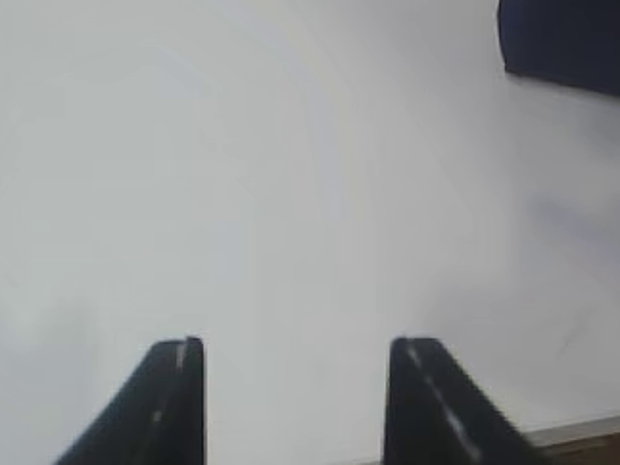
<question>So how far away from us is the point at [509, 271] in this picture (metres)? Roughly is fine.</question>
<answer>The camera is 0.39 metres from the point at [509, 271].</answer>
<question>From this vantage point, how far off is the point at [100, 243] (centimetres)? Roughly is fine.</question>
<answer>Estimated at 41 centimetres.</answer>
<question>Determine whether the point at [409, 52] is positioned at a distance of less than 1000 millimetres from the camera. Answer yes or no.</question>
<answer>Yes.</answer>
